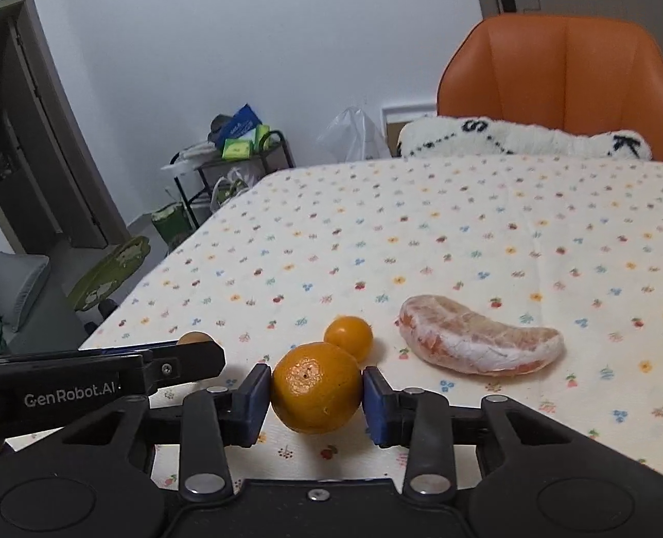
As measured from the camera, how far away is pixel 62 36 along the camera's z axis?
1.741 m

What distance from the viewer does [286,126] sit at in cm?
180.2

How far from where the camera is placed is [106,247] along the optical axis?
257.1cm

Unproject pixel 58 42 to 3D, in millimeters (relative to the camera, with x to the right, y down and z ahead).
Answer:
(-1794, -1542, 1739)

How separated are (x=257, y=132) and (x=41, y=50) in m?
1.726

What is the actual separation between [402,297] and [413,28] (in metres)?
1.499

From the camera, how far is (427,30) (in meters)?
1.299

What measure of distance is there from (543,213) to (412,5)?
1.419 meters

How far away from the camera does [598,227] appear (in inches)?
9.42

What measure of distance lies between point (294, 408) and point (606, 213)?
0.935 ft

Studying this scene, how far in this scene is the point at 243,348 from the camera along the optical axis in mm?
231

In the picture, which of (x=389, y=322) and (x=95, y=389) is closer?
(x=95, y=389)

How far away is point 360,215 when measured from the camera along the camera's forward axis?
337 mm

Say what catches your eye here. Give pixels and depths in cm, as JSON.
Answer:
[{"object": "pale pink-orange peeled segment", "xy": [480, 341], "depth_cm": 16.4}, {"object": "large orange", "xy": [317, 387], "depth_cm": 12.1}, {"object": "small glossy orange", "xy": [349, 337], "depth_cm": 19.2}]

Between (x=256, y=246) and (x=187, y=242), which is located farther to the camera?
(x=187, y=242)

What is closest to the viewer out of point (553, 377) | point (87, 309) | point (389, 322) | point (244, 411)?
point (244, 411)

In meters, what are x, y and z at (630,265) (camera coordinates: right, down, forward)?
(0.199, -0.004, 0.199)

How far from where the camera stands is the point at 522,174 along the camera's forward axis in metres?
0.334
